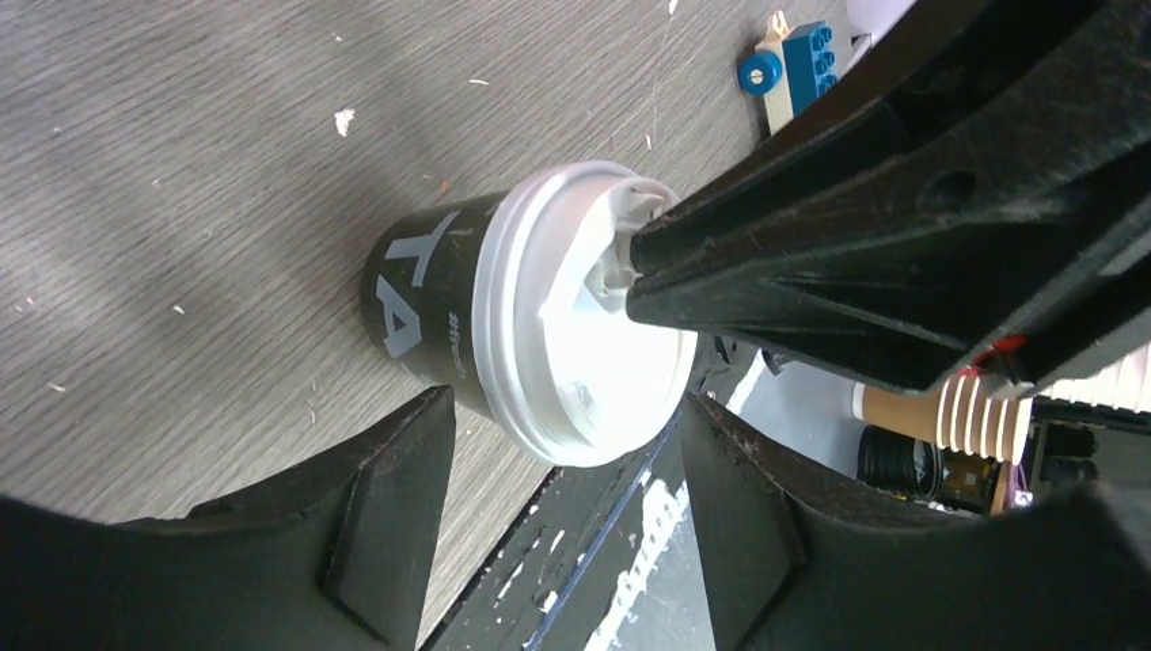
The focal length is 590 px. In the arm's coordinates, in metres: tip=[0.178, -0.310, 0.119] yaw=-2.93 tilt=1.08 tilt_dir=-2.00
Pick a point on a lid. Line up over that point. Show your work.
Lid: at (585, 372)
Going straight down, the gripper lands at: (565, 399)
Offset right in the image ≈ 0.007 m
Offset up in the image ≈ 0.007 m
Image right, in the arm's axes = (cos(yaw), sin(yaw)) = (cos(-2.93), sin(-2.93)) = (-0.978, -0.210)
Image up, in the arm's axes = (-sin(yaw), cos(yaw)) = (0.210, -0.978)
Move = offset right × image right + offset up × image up = 0.007 × (-0.978, -0.210) + 0.007 × (0.210, -0.978) = (-0.005, -0.008) m
Goal = tip + move = (0.178, -0.310) + (-0.005, -0.008) = (0.173, -0.318) m
Length of the move = √((-0.005)² + (-0.008)²) = 0.009 m
Lined up to begin with (within 0.02 m)? 0.009 < 0.02, so yes
